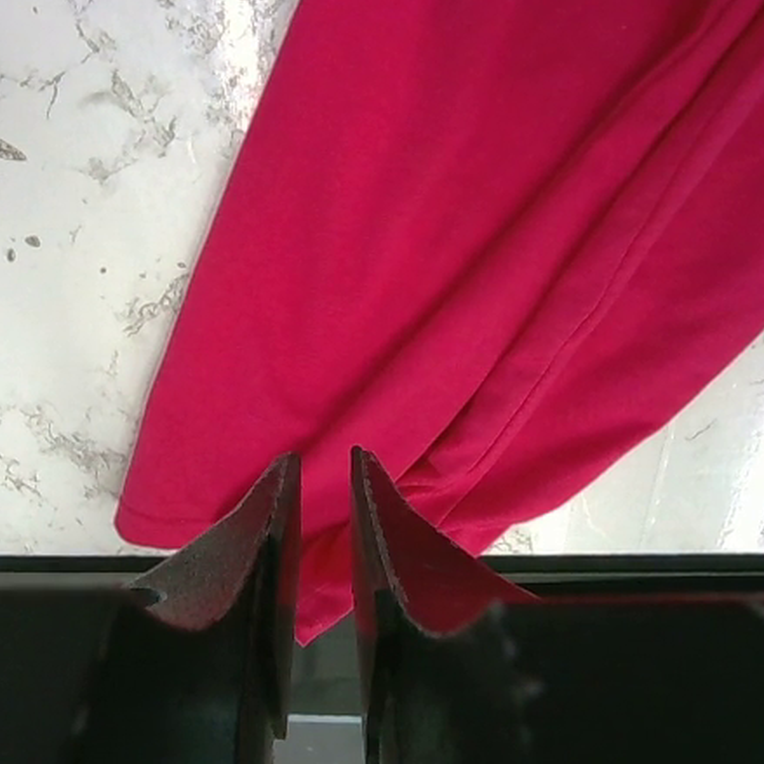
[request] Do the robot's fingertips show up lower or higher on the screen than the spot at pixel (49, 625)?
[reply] Higher.
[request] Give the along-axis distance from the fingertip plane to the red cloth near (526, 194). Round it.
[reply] ~11 centimetres.
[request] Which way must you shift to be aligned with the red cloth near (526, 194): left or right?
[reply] Right.
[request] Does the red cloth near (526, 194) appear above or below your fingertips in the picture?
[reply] Above.
